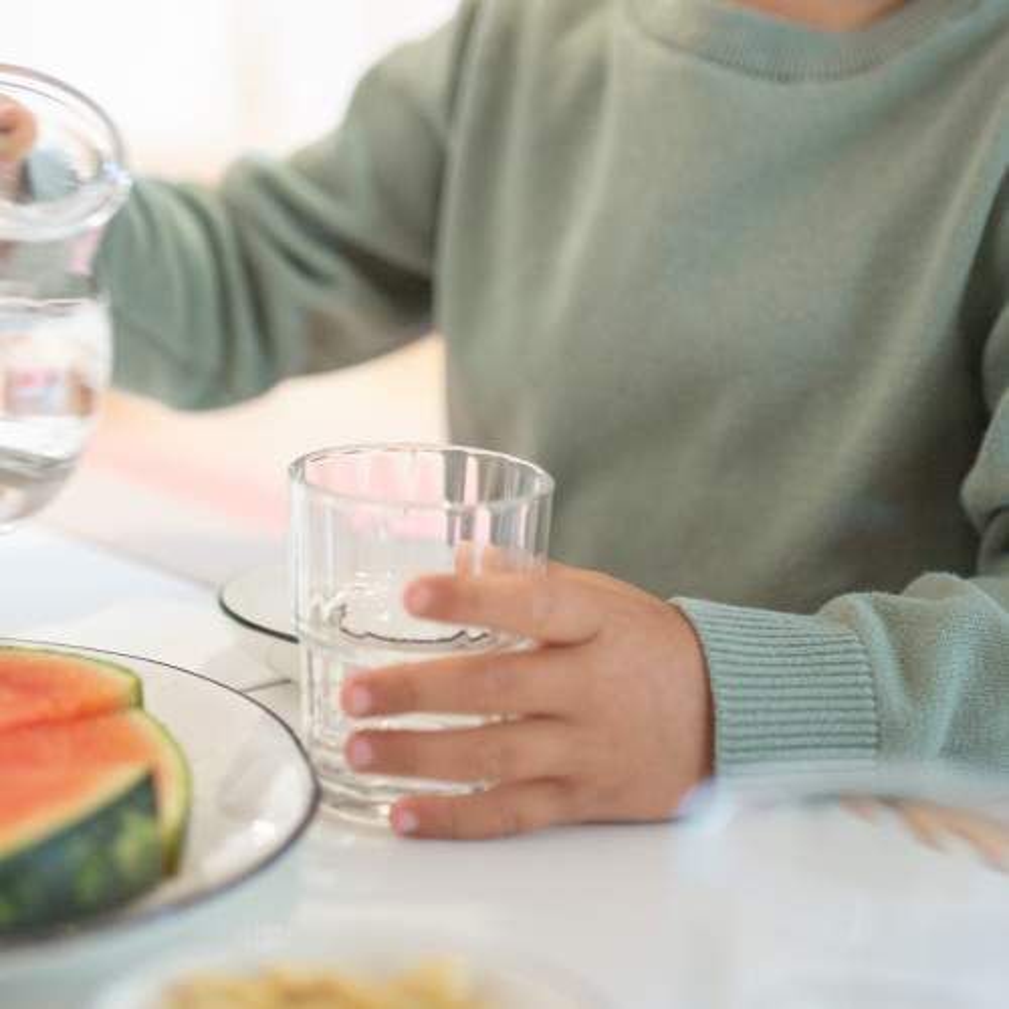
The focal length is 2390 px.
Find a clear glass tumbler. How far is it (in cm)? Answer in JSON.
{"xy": [372, 574], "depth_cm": 61.5}
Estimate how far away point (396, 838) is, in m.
0.60
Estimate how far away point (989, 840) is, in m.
0.49
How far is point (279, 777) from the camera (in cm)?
57.5
